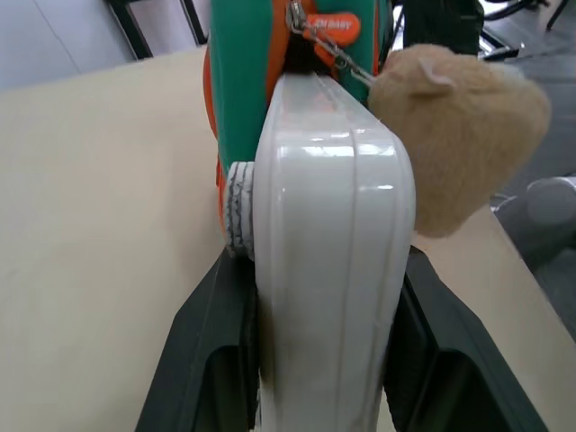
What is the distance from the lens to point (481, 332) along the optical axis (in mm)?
60

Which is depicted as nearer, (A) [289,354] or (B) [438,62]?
(A) [289,354]

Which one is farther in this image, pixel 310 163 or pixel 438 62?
pixel 438 62

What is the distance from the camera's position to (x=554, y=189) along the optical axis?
1.609ft

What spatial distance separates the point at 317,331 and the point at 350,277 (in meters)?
0.01

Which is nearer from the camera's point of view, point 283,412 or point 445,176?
point 283,412

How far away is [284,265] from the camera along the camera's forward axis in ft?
0.20

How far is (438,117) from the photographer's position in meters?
0.13

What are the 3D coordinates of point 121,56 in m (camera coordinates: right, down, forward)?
(-0.479, -0.464, 1.007)

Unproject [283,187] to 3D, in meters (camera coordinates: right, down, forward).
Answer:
(-0.001, -0.005, 0.059)

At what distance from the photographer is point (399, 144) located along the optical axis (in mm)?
67

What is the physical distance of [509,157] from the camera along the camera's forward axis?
13.1 cm

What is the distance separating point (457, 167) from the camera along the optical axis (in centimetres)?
13.6

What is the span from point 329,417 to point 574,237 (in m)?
0.55

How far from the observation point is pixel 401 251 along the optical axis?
61 millimetres

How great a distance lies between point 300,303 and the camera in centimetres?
6.3

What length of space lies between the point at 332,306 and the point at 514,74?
12.5 centimetres

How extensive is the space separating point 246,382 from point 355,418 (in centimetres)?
2.8

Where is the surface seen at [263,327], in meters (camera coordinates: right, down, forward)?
(-0.005, 0.021, 0.067)
